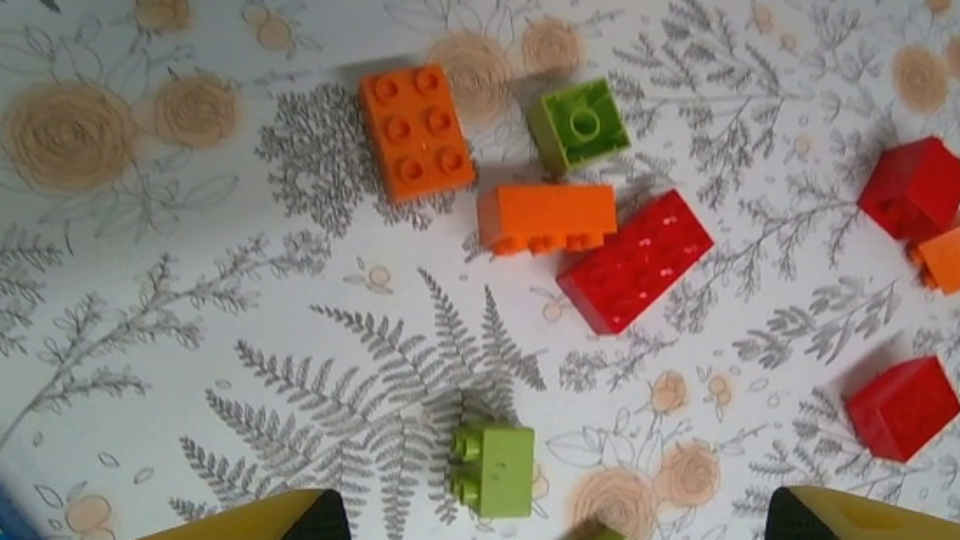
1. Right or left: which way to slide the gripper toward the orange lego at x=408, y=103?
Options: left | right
left
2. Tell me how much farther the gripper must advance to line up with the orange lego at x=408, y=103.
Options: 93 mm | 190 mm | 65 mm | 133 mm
190 mm
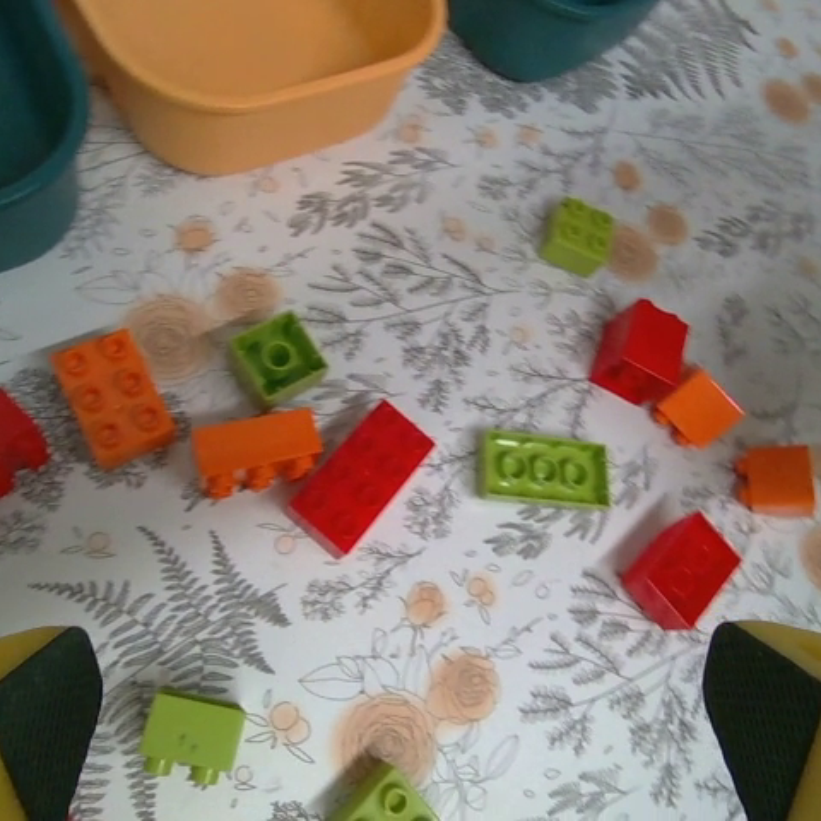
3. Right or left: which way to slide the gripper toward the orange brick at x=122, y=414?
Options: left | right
left
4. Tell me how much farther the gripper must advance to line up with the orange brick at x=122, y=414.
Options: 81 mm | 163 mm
163 mm
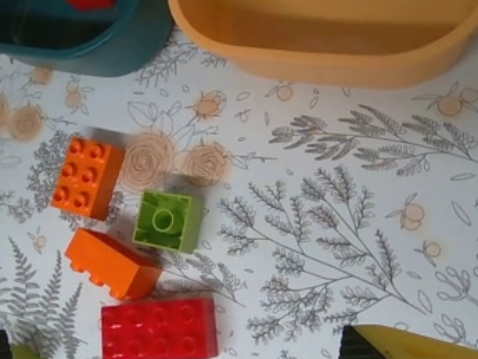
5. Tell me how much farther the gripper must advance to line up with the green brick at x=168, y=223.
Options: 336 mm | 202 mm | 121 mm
202 mm
